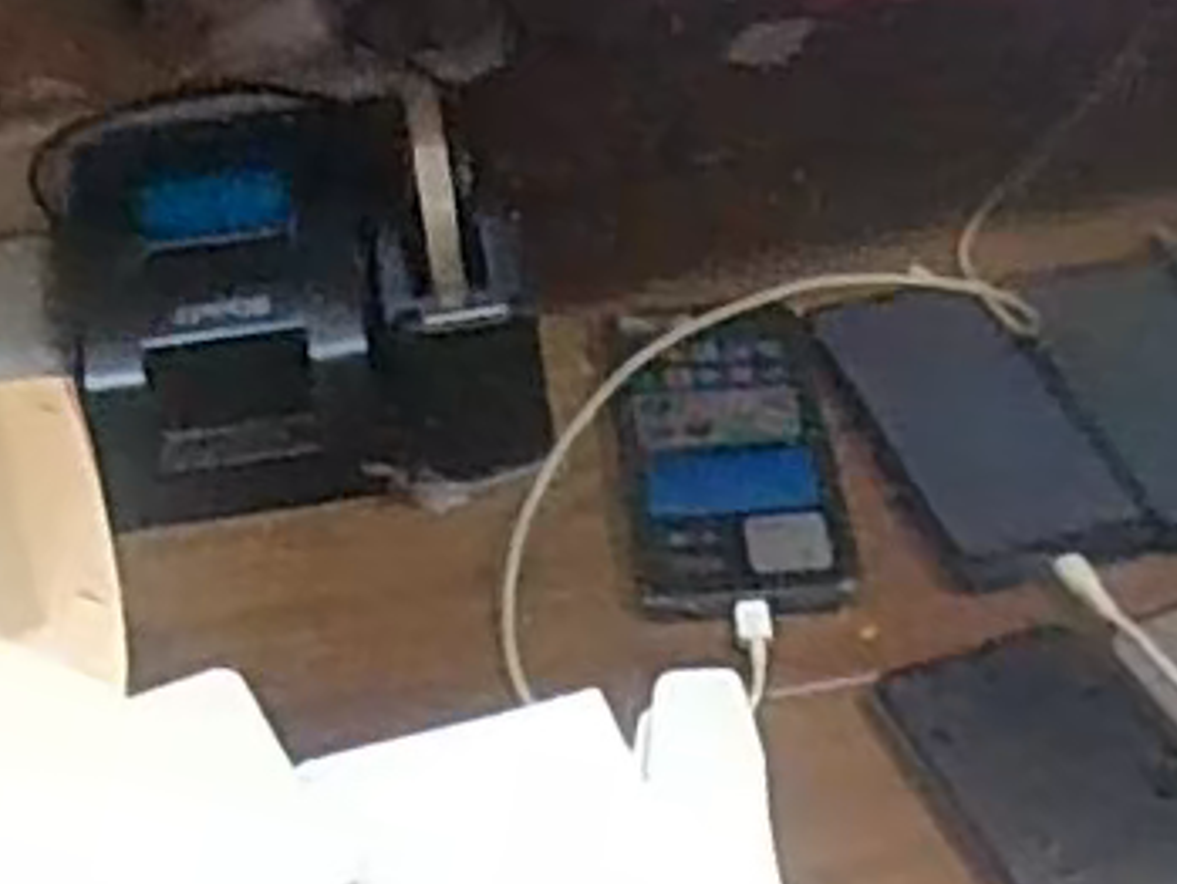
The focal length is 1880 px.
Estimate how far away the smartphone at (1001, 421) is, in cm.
69.4
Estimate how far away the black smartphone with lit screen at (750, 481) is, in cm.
68.9
